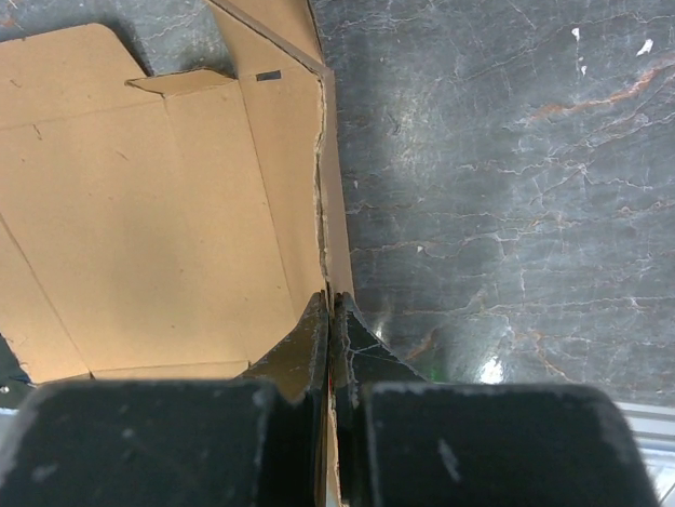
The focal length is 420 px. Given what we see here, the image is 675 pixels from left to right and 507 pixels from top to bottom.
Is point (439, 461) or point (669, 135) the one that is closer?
point (439, 461)

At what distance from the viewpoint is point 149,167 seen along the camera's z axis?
341 millimetres

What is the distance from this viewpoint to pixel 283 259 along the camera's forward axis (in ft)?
1.244

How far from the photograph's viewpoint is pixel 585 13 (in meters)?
0.271

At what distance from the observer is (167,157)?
1.105 feet

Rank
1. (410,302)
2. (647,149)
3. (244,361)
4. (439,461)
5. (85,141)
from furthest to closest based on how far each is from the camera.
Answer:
(244,361)
(410,302)
(85,141)
(647,149)
(439,461)

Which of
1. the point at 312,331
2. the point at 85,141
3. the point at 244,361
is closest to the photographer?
the point at 312,331

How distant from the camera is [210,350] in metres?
0.429

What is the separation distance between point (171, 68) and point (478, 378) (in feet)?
1.297

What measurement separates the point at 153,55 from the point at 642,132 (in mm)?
357

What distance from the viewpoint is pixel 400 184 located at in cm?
33.5

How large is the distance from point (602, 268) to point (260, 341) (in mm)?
320

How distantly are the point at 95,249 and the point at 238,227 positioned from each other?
13.5 cm

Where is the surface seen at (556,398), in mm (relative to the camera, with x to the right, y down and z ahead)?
(18, 12, 33)

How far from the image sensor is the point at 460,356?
418 millimetres

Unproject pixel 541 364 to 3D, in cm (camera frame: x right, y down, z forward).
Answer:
(20.4, 11.1, 41.8)

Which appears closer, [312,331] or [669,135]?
[312,331]

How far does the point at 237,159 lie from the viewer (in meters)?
0.337

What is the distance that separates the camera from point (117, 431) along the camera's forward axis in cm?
3.2

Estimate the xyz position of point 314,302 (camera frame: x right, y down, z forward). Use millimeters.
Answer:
(-7, 15, 132)

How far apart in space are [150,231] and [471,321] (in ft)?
0.995

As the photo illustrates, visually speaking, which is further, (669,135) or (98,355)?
(98,355)
